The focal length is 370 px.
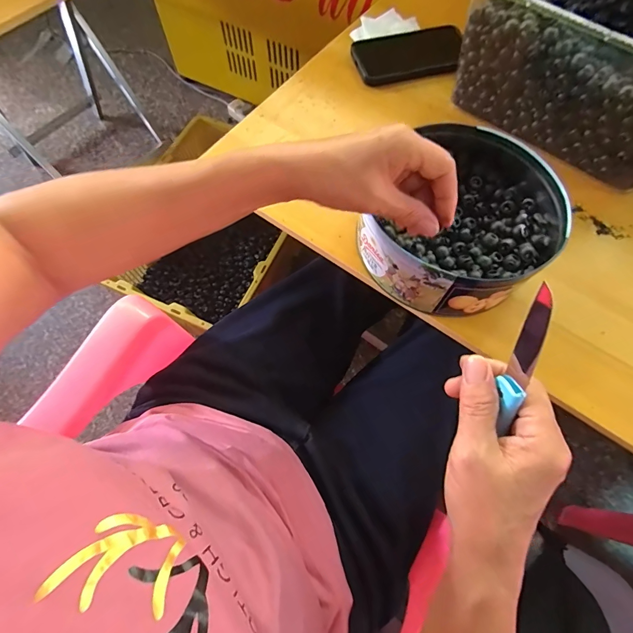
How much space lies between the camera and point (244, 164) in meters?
0.268

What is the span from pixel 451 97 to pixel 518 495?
488mm

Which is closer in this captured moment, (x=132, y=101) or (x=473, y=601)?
(x=473, y=601)

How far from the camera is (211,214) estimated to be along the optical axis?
0.979ft

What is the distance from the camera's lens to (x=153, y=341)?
452 mm

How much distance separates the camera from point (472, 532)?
21.8 centimetres

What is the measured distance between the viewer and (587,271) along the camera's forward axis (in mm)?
408

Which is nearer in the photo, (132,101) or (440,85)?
(440,85)

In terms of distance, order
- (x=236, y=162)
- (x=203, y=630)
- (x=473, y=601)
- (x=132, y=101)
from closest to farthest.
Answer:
(x=203, y=630), (x=473, y=601), (x=236, y=162), (x=132, y=101)

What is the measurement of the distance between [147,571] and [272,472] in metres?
0.164

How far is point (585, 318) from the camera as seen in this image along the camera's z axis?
0.384 meters

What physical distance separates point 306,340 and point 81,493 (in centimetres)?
32.7

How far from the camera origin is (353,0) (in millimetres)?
751

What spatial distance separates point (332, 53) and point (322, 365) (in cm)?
44.6

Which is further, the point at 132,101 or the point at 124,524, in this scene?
the point at 132,101

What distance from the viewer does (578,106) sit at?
40.1 cm

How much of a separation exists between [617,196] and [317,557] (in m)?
0.523

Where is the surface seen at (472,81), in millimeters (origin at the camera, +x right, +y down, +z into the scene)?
(191, -288, 453)

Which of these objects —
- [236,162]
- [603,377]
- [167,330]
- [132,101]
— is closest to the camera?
[236,162]

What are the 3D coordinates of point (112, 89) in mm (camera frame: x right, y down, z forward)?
(-665, -740, 1205)

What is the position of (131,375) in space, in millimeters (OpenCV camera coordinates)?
(-224, 71, 448)

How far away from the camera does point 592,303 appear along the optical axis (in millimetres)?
393

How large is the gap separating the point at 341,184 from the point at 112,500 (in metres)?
0.248
